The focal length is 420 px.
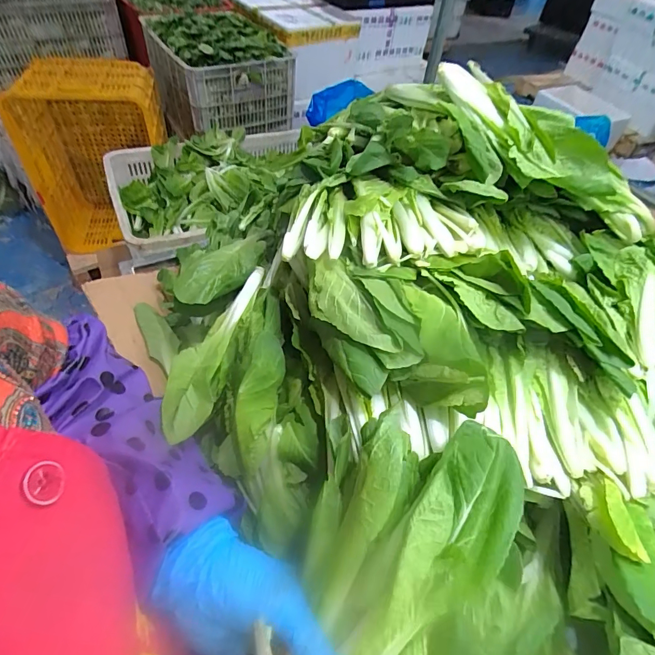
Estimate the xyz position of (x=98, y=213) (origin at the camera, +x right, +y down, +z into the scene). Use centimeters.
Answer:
(-87.4, -43.7, 157.4)

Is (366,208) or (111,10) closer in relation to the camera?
(366,208)

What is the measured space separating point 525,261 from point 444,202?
10.6 centimetres

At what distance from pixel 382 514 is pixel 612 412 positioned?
24.4cm

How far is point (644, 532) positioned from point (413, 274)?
0.916 ft

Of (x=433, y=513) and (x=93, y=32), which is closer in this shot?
(x=433, y=513)

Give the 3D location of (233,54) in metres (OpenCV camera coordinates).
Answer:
(-0.284, -0.824, 1.225)

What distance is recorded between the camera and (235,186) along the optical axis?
3.050 ft

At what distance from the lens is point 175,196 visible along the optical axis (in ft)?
3.255

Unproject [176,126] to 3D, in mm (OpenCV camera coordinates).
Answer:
(-536, -714, 1449)

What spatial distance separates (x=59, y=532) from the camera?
0.194m

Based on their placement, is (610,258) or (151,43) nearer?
(610,258)

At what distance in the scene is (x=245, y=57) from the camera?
1240mm

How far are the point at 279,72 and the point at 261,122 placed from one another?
165mm

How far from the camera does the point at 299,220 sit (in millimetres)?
391

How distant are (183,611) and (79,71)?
1426 mm

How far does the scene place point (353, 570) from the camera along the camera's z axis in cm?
25.0

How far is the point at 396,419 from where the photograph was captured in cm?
27.2

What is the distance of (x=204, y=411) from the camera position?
1.191 ft

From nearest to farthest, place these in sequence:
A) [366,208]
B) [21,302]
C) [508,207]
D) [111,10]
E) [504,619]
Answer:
[504,619] → [21,302] → [366,208] → [508,207] → [111,10]

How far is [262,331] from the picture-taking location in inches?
15.31

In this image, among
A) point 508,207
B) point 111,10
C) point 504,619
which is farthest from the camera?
point 111,10

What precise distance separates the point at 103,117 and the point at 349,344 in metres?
1.474
